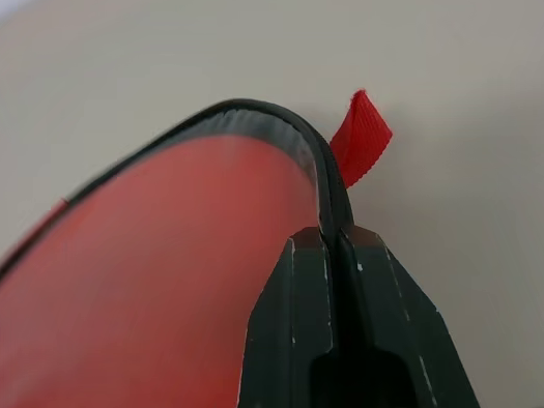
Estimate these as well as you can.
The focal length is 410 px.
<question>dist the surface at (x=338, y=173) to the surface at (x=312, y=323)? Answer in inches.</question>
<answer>2.1 inches</answer>
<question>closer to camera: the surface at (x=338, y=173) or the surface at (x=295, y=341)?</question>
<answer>the surface at (x=295, y=341)</answer>
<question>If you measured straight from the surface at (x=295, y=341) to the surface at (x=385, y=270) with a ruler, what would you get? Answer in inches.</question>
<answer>0.8 inches</answer>
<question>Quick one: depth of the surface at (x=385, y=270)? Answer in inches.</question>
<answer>2.8 inches</answer>
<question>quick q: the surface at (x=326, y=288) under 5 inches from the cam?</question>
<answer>yep</answer>
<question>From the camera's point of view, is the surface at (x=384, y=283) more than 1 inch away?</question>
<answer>yep</answer>
